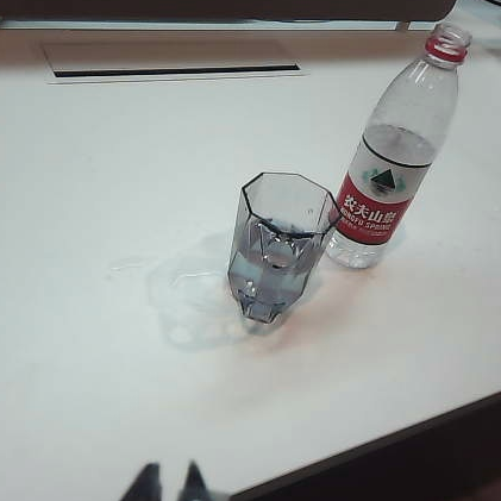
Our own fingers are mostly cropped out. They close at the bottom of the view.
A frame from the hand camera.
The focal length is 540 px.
whats the distance gripper tips -> the label
16.6 inches

Along the gripper's pointing direction, would the bottle lie beyond a 8 inches advance? (Y/N)
Y

